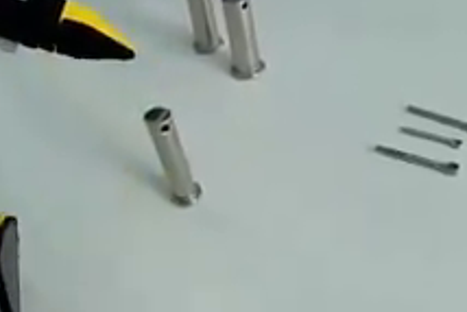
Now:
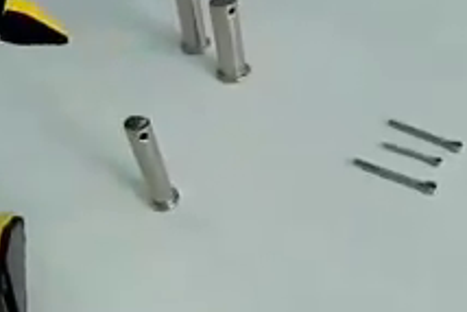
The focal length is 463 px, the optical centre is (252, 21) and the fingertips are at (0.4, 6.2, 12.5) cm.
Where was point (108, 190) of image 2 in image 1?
[127, 187]
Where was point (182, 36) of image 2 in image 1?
[194, 35]
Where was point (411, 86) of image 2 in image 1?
[421, 74]
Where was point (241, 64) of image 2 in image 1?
[255, 60]
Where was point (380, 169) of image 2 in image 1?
[400, 153]
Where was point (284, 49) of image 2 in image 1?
[295, 44]
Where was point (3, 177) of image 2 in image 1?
[20, 180]
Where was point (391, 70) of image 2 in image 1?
[401, 61]
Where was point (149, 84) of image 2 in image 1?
[164, 83]
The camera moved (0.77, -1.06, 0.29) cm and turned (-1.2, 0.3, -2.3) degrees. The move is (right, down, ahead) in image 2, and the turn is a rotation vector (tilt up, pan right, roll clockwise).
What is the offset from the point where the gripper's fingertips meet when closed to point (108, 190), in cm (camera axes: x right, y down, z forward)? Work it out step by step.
Match in image 1: (127, 187)
Lens distortion: too large to triangulate
Estimated depth ≈ 25.9 cm
Right of the camera ≈ -8.8 cm
Down from the camera ≈ 10.3 cm
Offset = (right, down, depth) - fingertips = (-8.8, 10.3, 25.9) - (0.4, 6.2, 12.5) = (-9.2, 4.1, 13.4) cm
Would closing now pinch that exact spot? no
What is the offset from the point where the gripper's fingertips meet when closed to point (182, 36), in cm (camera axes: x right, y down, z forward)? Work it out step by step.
Match in image 1: (194, 35)
Lens distortion: small
Corrected for the turn = (194, 35) rotated by (1.2, -0.3, 2.3) degrees = (191, 23)
Disparity in y = 23 - 36 = -13 px
Pixels from centre = 23 - 21 = 2 px
Depth = (focal length × move down - pixels from centre × move ahead) / disparity = (463 × (-1.06) - 2 × 0.29) / (-13) = (-490.78 - 0.58) / (-13) = -491.36 / (-13) = 37.8 cm
Right of the camera = (x - centre x) × depth / focal length = (182 - 252) × 37.8 / 463 = -5.7 cm
Down from the camera = (y - centre y) × depth / focal length = (36 - 21) × 37.8 / 463 = 1.2 cm
Offset = (right, down, depth) - fingertips = (-5.7, 1.2, 37.8) - (0.4, 6.2, 12.5) = (-6.1, -5.0, 25.3) cm
Would closing now pinch that exact spot? no
